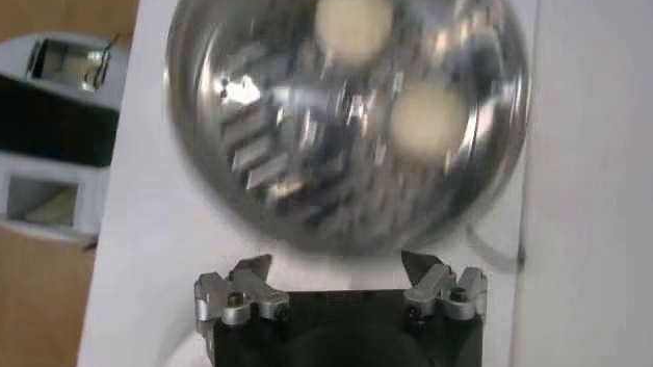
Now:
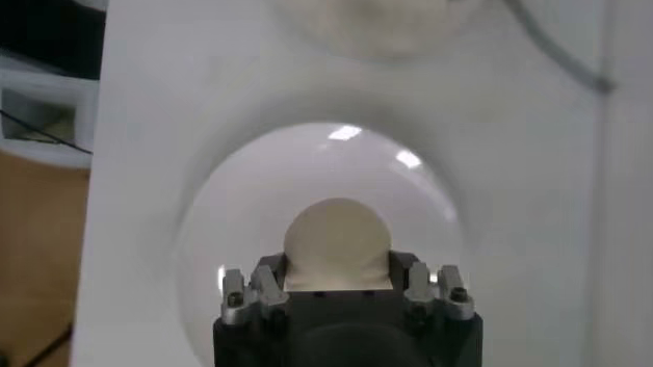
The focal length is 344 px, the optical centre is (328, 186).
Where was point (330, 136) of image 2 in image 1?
hidden
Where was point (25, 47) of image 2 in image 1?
[35, 149]
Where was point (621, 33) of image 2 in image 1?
[533, 215]
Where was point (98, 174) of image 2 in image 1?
[86, 332]
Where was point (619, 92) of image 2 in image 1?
[528, 264]
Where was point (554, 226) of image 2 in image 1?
out of view
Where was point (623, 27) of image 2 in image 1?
[535, 210]
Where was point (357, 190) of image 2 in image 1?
hidden
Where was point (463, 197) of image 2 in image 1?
hidden
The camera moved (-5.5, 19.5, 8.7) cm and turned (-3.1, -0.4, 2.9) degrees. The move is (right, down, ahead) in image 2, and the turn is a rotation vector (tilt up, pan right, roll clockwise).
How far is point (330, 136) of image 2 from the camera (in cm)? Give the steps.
Same point in image 1: hidden, so can't triangulate
Depth ≈ 37.3 cm
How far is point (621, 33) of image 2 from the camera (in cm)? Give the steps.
Same point in image 1: (533, 215)
Lens distortion: small
With the camera's turn undone = (533, 215) rotated by (3.1, 0.4, -2.9) degrees = (537, 186)
Parallax in y = 186 - 33 = 153 px
Pixels from centre = 186 - 186 = 0 px
Depth = (focal length · move down - pixels from centre · move ahead) / parallax = (344 · 19.5 - 0 · 8.7) / 153 = (6708 - 0) / 153 = 6708 / 153 = 43.8 cm
